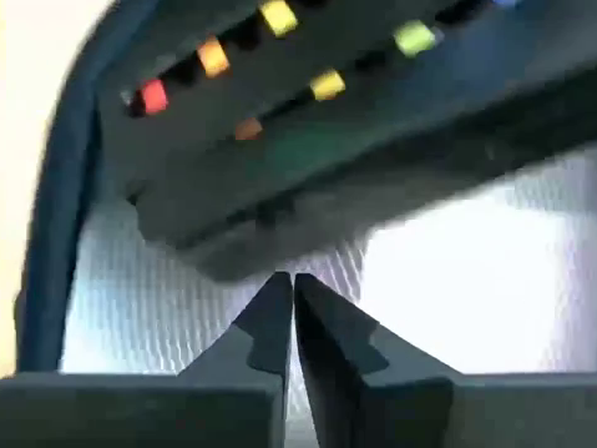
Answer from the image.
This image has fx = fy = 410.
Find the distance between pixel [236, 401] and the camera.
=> Close to 3.4 centimeters.
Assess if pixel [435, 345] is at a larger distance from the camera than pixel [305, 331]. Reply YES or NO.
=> YES
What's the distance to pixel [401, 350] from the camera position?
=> Looks like 6.6 centimeters.
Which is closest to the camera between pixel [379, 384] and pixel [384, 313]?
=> Pixel [379, 384] sits closer.
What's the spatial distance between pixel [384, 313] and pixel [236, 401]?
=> About 16.1 centimeters.
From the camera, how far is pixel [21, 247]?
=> Roughly 22.7 centimeters.
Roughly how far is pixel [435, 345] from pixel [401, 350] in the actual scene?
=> Around 13.3 centimeters.
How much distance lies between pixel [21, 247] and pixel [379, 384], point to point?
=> ~24.6 centimeters
